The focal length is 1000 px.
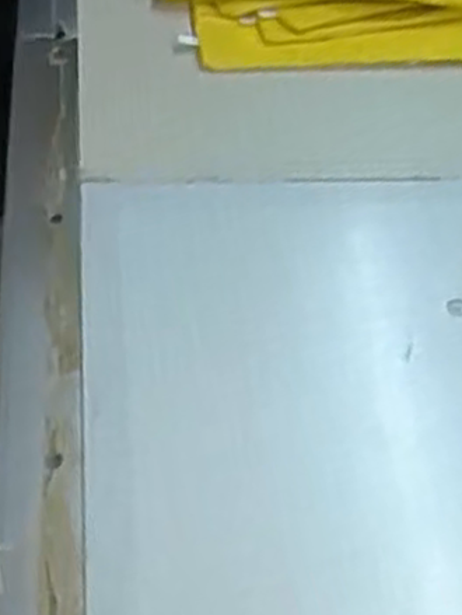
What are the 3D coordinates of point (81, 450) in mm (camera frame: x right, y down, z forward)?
(-81, 77, 543)

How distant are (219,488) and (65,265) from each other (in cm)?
17.9

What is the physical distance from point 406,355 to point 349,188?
0.492 feet

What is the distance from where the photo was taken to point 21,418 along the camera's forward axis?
1.792 ft

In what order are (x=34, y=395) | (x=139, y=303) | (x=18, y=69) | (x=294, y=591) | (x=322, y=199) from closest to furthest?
1. (x=294, y=591)
2. (x=34, y=395)
3. (x=139, y=303)
4. (x=322, y=199)
5. (x=18, y=69)

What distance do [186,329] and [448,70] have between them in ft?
1.134

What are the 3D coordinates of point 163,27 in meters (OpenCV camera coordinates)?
(-0.056, -0.229, 0.801)

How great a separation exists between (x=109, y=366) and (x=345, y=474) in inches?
5.83

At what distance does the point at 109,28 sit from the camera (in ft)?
2.610

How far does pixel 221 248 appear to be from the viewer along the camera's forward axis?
2.128ft

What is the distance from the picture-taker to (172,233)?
2.150ft

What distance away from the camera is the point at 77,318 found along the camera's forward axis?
600 millimetres

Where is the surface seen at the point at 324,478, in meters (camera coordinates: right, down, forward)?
(0.050, 0.091, 0.546)

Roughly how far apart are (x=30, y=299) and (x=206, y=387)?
120mm

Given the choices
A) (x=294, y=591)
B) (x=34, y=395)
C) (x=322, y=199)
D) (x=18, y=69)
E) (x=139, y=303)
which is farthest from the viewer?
(x=18, y=69)

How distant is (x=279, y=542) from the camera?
519 millimetres

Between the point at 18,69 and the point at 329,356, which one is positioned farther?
the point at 18,69

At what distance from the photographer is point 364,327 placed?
61.5cm

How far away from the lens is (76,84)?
29.49 inches

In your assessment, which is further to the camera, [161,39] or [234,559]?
[161,39]

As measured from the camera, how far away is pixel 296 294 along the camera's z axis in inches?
24.79

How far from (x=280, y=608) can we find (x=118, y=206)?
0.293m

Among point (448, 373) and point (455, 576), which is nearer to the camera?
point (455, 576)
